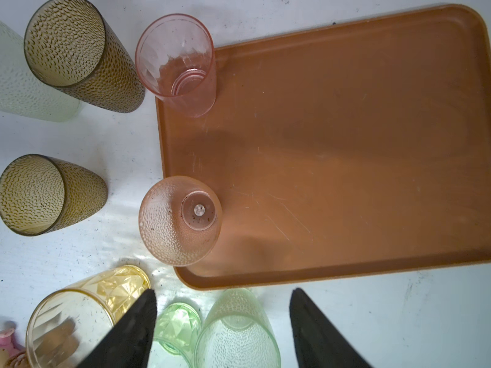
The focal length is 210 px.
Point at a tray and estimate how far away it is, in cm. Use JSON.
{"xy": [346, 147], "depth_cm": 24.4}
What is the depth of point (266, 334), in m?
0.173
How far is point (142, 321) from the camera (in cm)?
7.9
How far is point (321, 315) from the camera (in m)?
0.076
